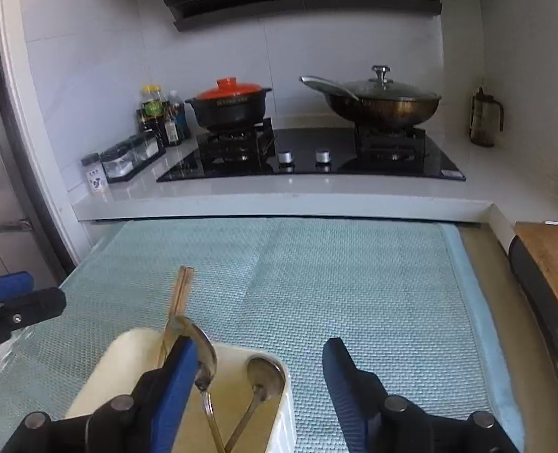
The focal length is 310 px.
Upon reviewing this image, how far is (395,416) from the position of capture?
0.069 meters

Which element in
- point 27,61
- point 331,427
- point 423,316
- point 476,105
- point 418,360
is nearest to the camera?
point 331,427

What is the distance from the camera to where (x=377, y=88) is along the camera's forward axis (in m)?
0.683

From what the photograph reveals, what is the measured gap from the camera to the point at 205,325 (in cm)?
41.1

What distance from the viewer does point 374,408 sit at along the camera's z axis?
74 millimetres

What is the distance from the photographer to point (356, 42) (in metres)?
0.903

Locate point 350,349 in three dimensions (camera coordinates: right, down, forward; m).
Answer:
(0.090, 0.149, 0.353)

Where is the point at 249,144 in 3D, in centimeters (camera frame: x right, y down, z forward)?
(-7.9, -22.6, 83.1)

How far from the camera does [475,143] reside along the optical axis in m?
0.860

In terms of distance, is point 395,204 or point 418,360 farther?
point 395,204

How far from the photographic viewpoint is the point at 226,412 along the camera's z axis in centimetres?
22.7

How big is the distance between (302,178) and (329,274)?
0.856 feet

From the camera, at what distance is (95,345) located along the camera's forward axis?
381mm

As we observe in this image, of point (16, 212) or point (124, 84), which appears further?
point (124, 84)

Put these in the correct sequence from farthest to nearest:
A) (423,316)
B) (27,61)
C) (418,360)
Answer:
(27,61) → (423,316) → (418,360)

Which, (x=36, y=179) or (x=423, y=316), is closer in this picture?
(x=423, y=316)

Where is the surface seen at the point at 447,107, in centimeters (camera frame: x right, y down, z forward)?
(60.4, -44.2, 93.7)

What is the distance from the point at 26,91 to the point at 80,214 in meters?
0.390

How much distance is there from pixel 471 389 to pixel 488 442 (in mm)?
303

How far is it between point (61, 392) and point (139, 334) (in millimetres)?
228

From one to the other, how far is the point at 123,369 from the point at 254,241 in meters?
0.372

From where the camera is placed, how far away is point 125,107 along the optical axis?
3.102 ft

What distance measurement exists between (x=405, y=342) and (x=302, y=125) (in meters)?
0.891
